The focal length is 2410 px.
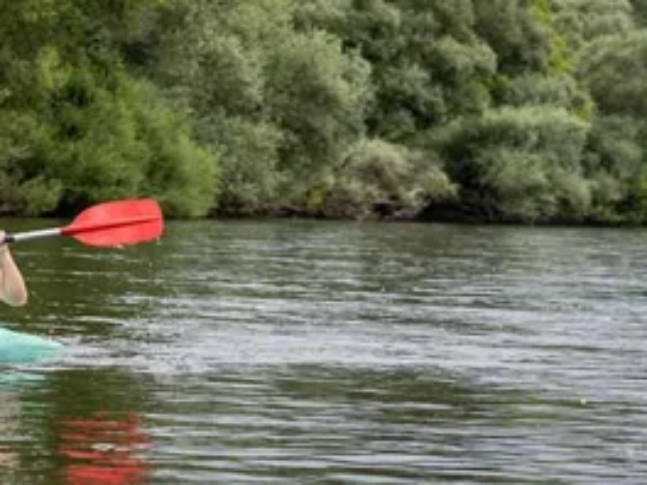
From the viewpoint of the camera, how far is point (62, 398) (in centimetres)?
1680

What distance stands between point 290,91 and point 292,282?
37.1 metres

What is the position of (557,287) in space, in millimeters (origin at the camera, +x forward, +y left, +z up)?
(37500, -3645, -707)

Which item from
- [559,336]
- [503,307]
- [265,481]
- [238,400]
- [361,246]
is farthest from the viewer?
[361,246]

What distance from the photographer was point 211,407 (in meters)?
16.6

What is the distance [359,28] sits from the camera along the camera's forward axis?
79452 millimetres

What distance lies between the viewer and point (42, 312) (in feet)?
83.2

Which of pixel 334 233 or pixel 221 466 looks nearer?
pixel 221 466

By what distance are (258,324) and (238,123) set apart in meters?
41.7

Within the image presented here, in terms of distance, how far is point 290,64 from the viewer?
231ft

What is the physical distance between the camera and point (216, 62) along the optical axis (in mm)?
65578

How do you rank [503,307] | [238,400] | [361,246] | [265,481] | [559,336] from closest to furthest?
[265,481] → [238,400] → [559,336] → [503,307] → [361,246]

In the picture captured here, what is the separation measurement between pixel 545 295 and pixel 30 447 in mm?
21766

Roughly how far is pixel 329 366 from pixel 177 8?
146 ft

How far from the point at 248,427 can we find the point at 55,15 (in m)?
42.5

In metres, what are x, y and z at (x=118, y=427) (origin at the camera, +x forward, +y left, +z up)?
(15.13, 1.27, -1.15)

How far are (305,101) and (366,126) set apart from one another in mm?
8193

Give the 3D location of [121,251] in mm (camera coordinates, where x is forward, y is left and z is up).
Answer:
(42103, 3513, -147)

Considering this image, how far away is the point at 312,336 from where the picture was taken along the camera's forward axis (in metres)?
23.7

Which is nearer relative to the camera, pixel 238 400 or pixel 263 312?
pixel 238 400

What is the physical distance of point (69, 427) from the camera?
15001 mm

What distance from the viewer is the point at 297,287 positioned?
32.5m
